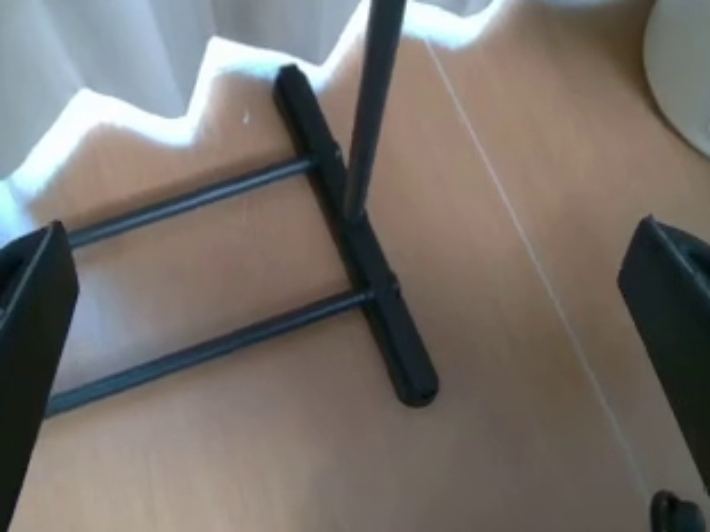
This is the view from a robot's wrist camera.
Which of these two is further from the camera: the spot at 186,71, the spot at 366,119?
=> The spot at 186,71
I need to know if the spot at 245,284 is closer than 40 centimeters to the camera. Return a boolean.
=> False
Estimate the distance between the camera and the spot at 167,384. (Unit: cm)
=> 74.9 centimeters
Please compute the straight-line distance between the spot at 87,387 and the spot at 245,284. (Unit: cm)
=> 19.1 centimeters
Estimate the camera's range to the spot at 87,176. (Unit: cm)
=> 82.0 centimeters
